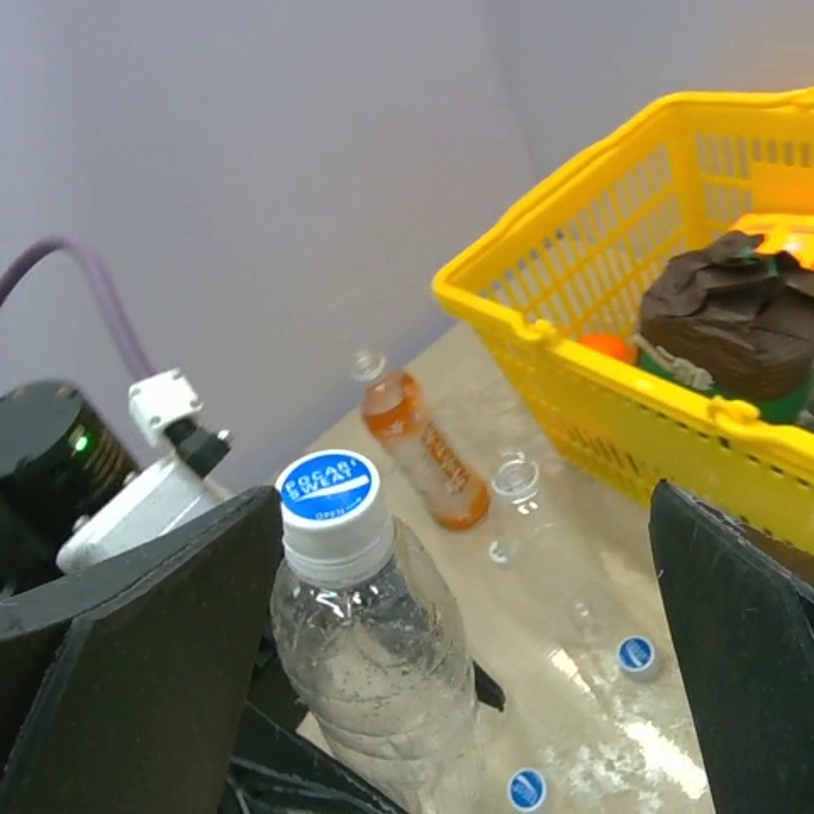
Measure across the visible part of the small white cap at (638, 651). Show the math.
True size ≈ 3.1 cm
Endpoints: (638, 636), (638, 679)
Size in the image = 679 - 636 = 43 px
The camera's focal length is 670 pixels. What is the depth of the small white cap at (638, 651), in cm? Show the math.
Distance from the camera = focal length · true size / size in the image = 670 · 3.1 / 43 = 48.3 cm
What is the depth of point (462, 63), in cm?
82.8
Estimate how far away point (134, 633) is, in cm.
8.5
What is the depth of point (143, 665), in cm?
8.7
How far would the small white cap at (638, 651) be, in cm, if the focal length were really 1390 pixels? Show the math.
Distance from the camera = focal length · true size / size in the image = 1390 · 3.1 / 43 = 100.2 cm
